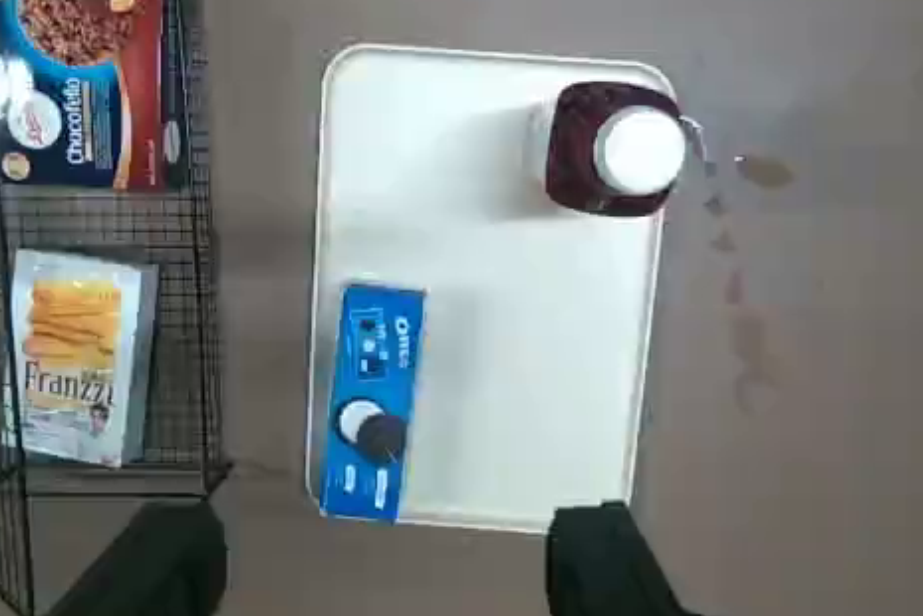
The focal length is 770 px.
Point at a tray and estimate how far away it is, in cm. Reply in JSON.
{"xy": [538, 287], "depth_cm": 61.3}
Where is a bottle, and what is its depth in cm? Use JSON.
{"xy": [610, 142], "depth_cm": 34.9}
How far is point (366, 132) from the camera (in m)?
0.597
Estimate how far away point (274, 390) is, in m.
0.634
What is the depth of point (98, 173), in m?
0.547
